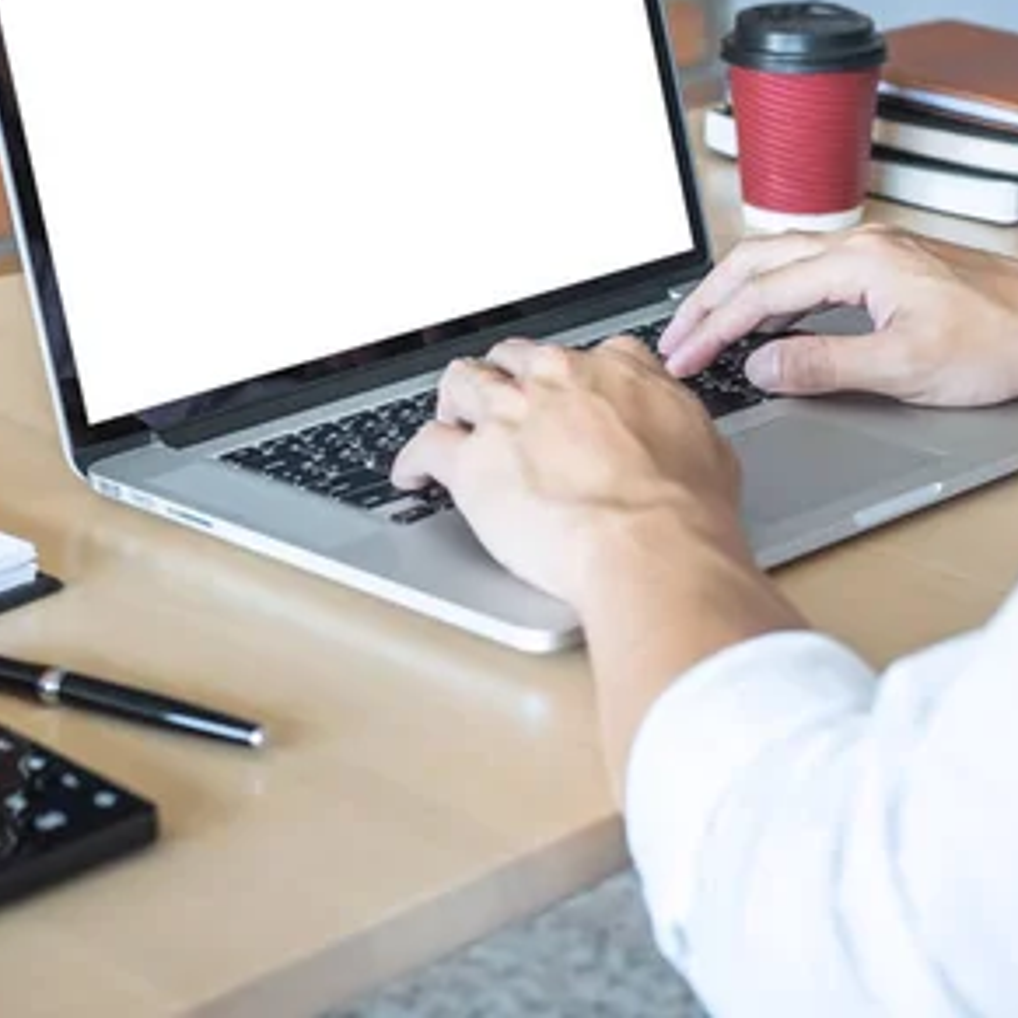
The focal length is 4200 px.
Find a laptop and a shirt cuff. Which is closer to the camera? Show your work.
Laptop: pixel (369, 159), depth ≈ 167.8 cm
Shirt cuff: pixel (722, 753), depth ≈ 127.0 cm
Comparison: 127.0 < 167.8
Closer: shirt cuff
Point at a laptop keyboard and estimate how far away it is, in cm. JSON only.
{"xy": [390, 432], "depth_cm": 159.8}
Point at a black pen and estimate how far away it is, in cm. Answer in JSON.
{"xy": [89, 694], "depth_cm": 137.5}
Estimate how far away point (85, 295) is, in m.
1.57
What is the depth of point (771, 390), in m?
1.65
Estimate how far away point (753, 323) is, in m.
1.67
